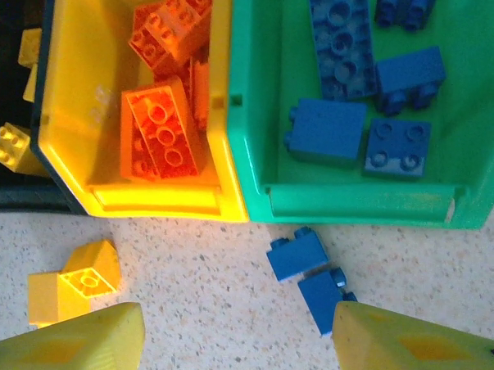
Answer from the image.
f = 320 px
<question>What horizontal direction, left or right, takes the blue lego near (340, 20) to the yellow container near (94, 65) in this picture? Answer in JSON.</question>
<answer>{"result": "left"}</answer>
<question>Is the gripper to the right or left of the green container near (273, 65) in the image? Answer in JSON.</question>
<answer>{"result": "left"}</answer>
